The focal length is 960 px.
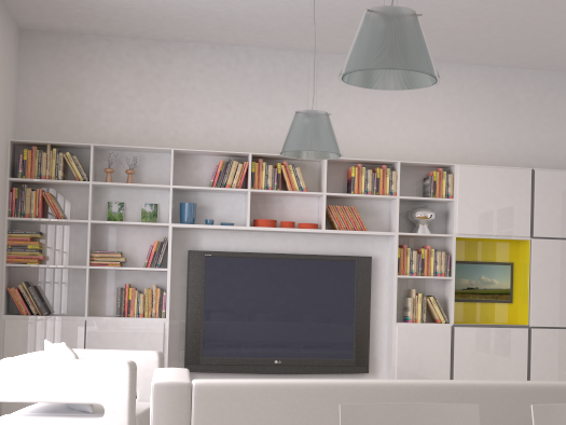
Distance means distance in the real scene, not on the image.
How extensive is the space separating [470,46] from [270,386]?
491cm

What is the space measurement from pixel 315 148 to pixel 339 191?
2.22 meters

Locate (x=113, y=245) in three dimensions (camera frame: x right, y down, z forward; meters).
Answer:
(-1.47, 0.29, 8.56)

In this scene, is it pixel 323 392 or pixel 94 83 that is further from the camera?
pixel 94 83

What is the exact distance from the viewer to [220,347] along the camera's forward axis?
8523 mm

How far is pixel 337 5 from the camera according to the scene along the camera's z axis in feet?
24.6

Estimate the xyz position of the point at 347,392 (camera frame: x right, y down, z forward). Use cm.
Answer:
(31, 87, 457)

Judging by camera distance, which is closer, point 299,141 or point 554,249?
point 299,141

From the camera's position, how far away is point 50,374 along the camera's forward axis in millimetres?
5781

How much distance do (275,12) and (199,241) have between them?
2163 mm

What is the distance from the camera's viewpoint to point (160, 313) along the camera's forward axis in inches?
328

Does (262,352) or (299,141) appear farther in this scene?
(262,352)

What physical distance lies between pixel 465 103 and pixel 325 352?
8.98 ft

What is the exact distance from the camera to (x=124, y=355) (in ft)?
21.9

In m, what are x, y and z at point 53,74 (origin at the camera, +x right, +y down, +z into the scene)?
(-2.00, -1.20, 8.71)

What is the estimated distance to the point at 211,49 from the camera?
29.2ft

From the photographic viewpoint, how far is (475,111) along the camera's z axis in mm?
9122

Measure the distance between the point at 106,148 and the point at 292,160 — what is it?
5.37 ft

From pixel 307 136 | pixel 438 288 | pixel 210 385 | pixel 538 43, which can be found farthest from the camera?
pixel 438 288

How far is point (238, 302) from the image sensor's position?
8.57 metres

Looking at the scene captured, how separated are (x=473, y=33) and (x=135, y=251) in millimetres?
3495

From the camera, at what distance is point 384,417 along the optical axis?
310 cm

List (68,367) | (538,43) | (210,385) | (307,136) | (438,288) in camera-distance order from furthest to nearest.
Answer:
1. (438,288)
2. (538,43)
3. (307,136)
4. (68,367)
5. (210,385)
